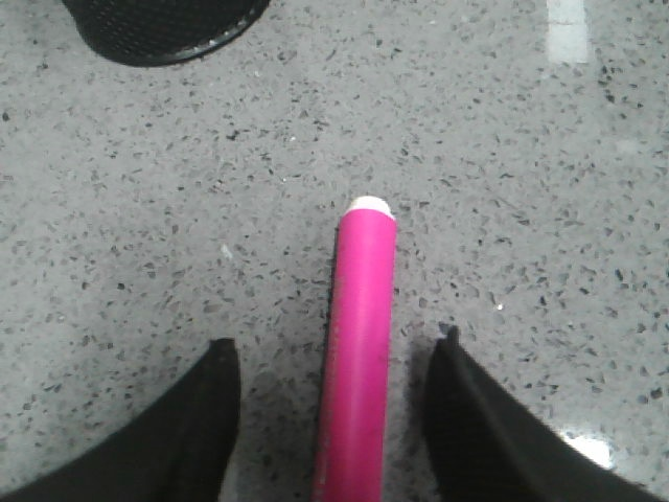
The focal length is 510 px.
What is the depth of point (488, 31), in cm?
17.7
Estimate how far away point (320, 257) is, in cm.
15.0
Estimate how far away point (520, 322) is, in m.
0.134
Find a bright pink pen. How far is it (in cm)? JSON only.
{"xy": [349, 459], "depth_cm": 11.3}
